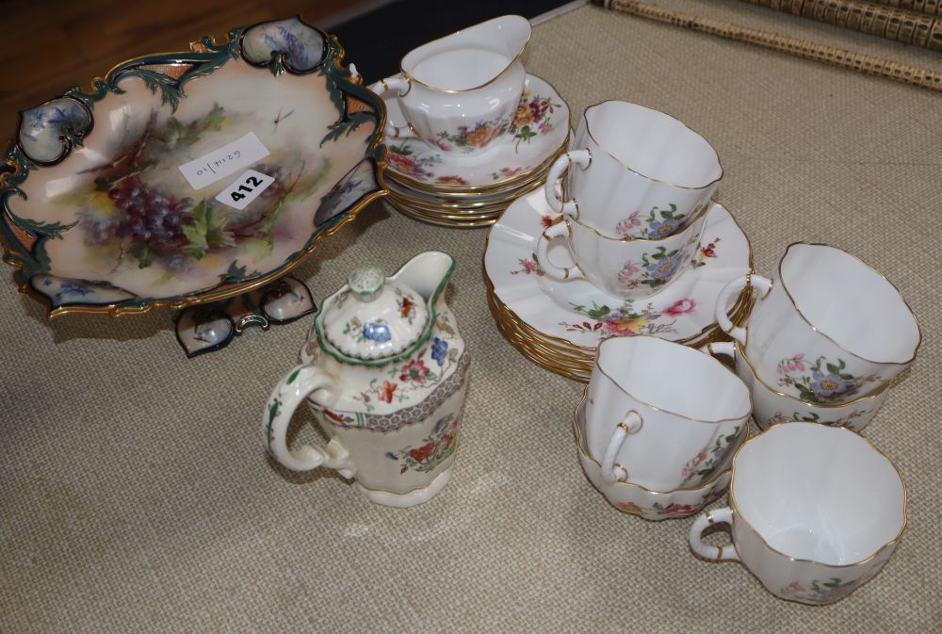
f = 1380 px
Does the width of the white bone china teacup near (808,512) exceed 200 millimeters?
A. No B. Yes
A

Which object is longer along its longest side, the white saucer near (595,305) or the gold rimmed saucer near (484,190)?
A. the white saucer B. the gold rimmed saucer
A

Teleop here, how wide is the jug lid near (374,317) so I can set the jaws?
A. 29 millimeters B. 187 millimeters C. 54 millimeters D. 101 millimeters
C

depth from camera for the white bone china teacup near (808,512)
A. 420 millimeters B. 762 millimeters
B

